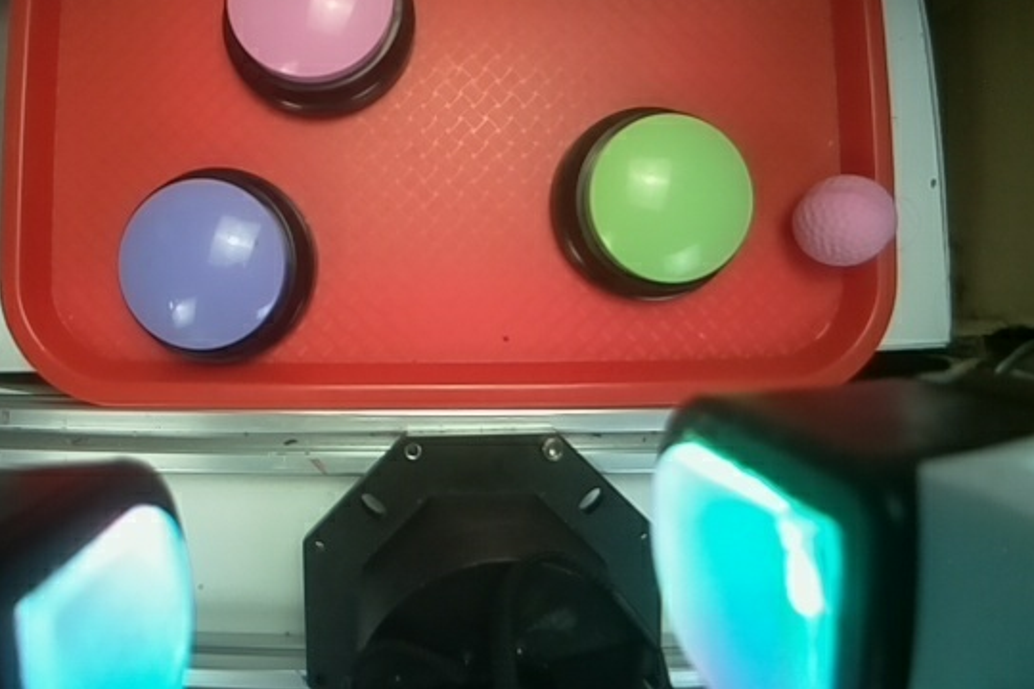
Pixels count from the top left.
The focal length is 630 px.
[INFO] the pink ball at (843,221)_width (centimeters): 4.2
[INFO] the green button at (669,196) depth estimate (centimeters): 26.6
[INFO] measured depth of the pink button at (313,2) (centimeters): 26.5
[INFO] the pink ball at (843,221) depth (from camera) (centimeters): 26.4
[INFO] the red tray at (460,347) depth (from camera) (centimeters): 29.8
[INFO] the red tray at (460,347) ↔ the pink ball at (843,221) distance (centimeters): 17.7
